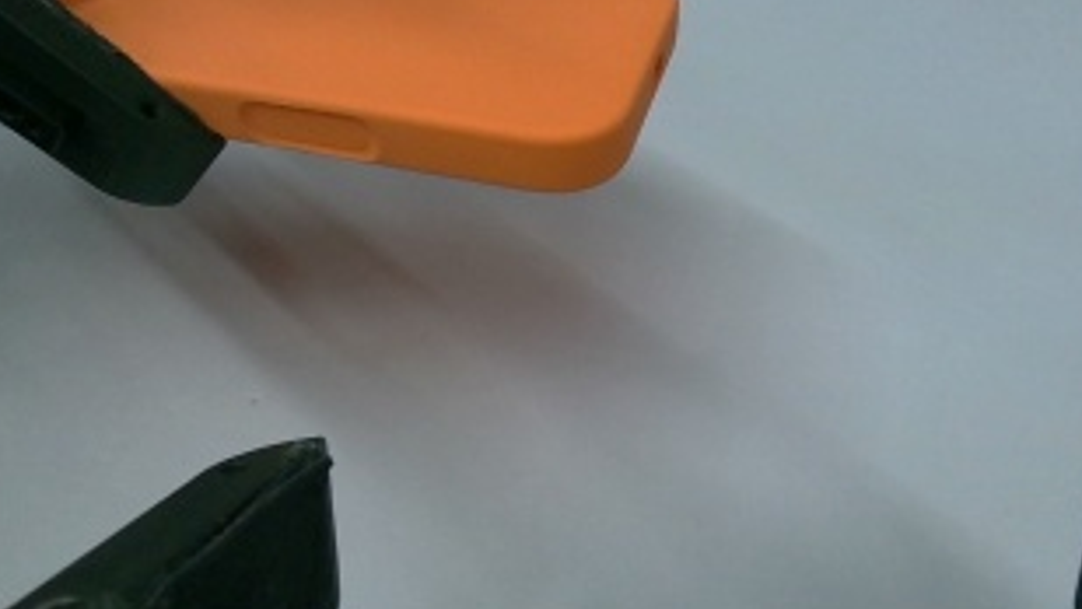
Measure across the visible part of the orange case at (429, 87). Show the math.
Physical size: about 8.8 cm
Endpoints: (166, 87), (656, 87)
Size in pixels = 656 - 166 = 490 px
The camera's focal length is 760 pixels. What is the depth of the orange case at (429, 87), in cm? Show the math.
Distance = focal length * physical size / size in pixels = 760 * 8.8 / 490 = 13.6 cm
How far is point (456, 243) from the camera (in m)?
0.23
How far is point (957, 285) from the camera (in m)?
0.21
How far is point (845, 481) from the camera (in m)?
0.17
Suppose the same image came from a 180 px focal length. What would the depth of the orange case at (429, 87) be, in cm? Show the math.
Distance = focal length * physical size / size in pixels = 180 * 8.8 / 490 = 3.2 cm
